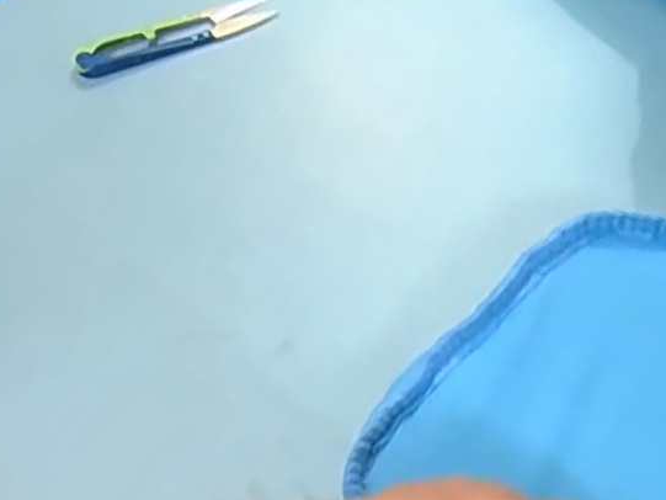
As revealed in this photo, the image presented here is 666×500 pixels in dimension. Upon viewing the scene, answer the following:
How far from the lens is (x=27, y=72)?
1.531 feet

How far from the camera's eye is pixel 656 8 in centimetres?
51.1

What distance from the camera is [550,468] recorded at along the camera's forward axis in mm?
290

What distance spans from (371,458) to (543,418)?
0.199ft

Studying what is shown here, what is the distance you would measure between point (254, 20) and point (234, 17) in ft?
0.039

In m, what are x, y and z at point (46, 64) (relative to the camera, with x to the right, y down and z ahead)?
(-0.161, -0.104, 0.468)

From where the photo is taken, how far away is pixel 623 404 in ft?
0.966

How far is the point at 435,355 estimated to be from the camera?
1.018 feet

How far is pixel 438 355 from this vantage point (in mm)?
310

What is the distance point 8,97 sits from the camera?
45.9 centimetres

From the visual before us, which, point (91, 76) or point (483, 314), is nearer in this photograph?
point (483, 314)

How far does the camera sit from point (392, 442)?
29.8 centimetres

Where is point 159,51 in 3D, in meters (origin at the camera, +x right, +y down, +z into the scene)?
(-0.101, -0.115, 0.486)

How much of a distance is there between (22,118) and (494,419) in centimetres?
31.0

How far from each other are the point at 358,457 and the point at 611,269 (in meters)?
0.116

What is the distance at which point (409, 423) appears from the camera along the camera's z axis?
0.301 m

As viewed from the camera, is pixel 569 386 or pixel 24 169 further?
pixel 24 169

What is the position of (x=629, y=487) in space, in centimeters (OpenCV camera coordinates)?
(9.5, 7.6, 28.3)

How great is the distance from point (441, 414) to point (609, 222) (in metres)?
0.097

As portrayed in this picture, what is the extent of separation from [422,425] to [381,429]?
15mm

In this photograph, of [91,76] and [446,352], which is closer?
[446,352]
